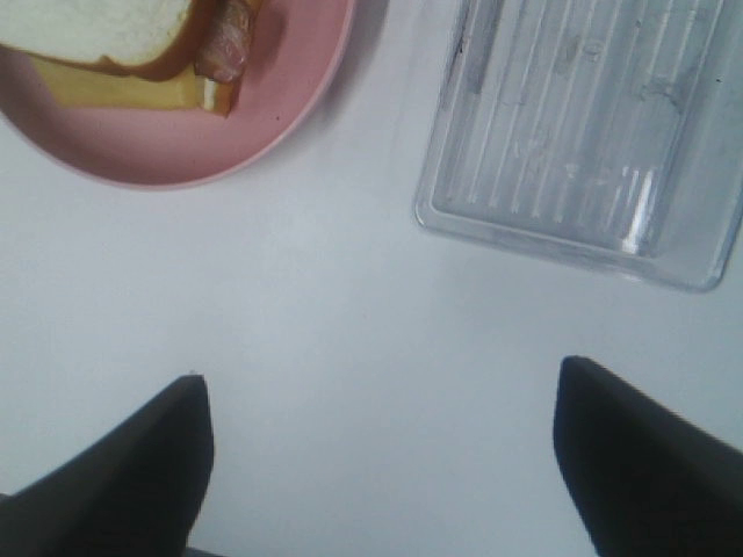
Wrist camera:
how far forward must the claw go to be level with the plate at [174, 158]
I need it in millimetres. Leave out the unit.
207
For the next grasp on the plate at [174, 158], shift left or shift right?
left
